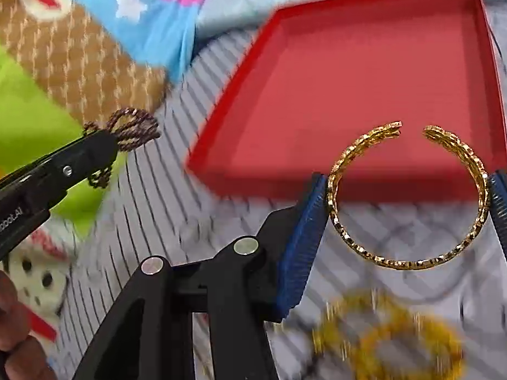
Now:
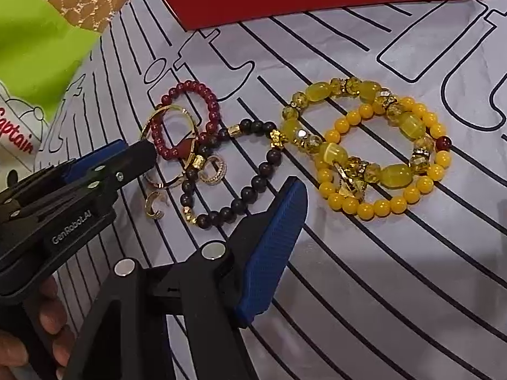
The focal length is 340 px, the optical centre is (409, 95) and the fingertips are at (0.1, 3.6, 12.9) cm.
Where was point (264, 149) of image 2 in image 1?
[307, 345]
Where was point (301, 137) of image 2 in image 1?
[340, 341]
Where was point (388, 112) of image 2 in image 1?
[412, 326]
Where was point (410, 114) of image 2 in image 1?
[432, 335]
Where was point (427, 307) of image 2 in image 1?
out of view
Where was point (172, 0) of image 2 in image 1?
[198, 177]
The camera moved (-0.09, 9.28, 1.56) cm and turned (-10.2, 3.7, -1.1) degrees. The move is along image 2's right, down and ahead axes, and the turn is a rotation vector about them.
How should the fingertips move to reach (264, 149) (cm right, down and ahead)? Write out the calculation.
Same point in image 1: (307, 345)
Lens distortion: too large to triangulate
Depth ~ 16.9 cm
Right of the camera ~ -7.8 cm
Down from the camera ~ 2.9 cm
From the fingertips = (right, down, depth) - fingertips = (-7.8, 2.9, 16.9) - (0.1, 3.6, 12.9) = (-7.9, -0.7, 4.0) cm
Between the fingers? no
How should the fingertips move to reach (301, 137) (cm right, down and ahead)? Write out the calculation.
Same point in image 1: (340, 341)
Lens distortion: too large to triangulate
Depth ~ 16.1 cm
Right of the camera ~ -5.3 cm
Down from the camera ~ 2.1 cm
From the fingertips = (right, down, depth) - fingertips = (-5.3, 2.1, 16.1) - (0.1, 3.6, 12.9) = (-5.4, -1.5, 3.2) cm
Between the fingers? no
